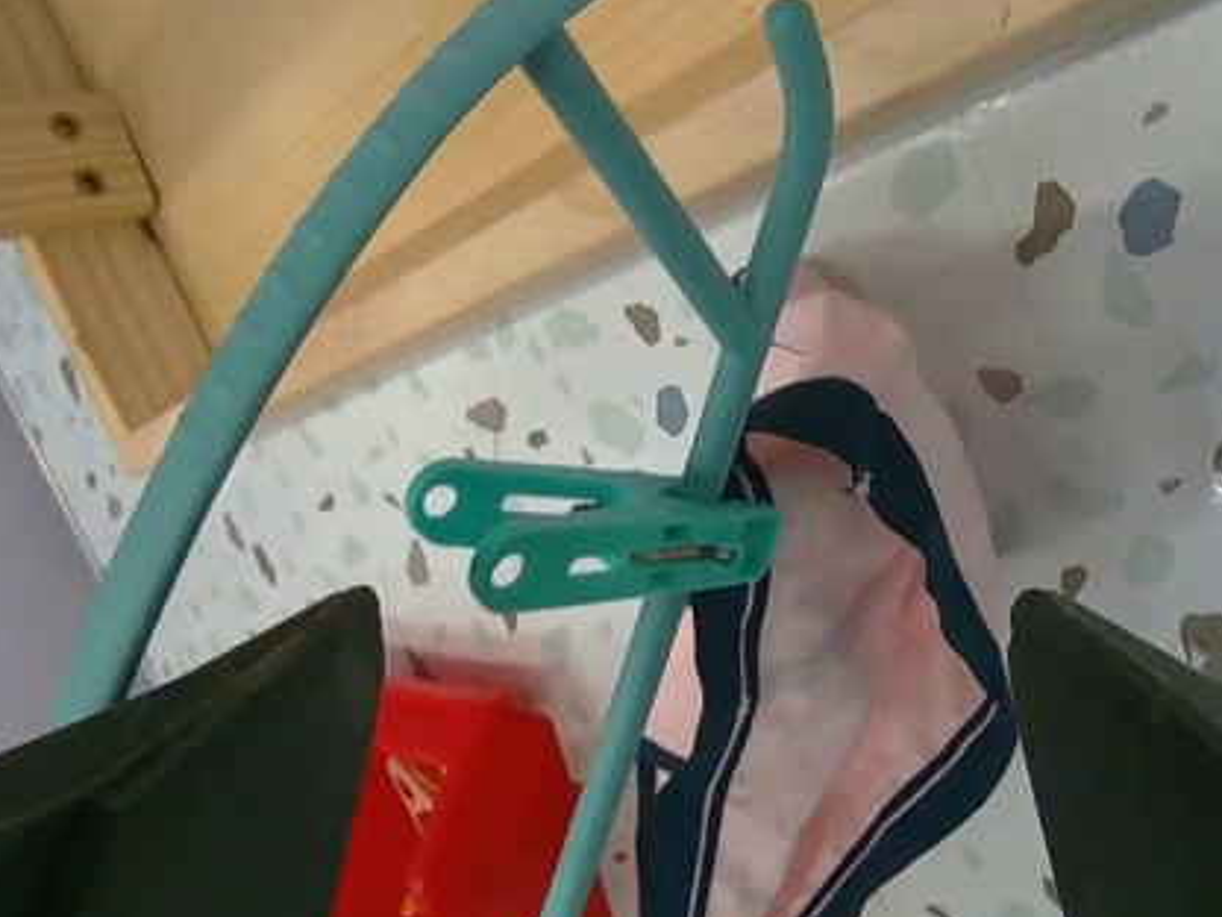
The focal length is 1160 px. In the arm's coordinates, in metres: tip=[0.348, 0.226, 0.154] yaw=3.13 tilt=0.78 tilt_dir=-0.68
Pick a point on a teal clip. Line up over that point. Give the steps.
Teal clip: at (627, 539)
Spot straight below the gripper: (932, 464)
Offset right in the image ~ -0.018 m
Offset up in the image ~ 0.004 m
Image right, in the arm's axes = (cos(yaw), sin(yaw)) = (cos(3.13), sin(3.13)) = (-1.000, 0.012)
Image up, in the arm's axes = (-sin(yaw), cos(yaw)) = (-0.012, -1.000)
Move = offset right * image right + offset up * image up = -0.018 * (-1.000, 0.012) + 0.004 * (-0.012, -1.000) = (0.018, -0.004) m
New position = tip + move = (0.348, 0.226) + (0.018, -0.004) = (0.366, 0.222) m
Distance to move = sqrt(0.018**2 + (-0.004)**2) = 0.018 m
Lined up to begin with (within 0.02 m)? 0.018 < 0.02, so yes
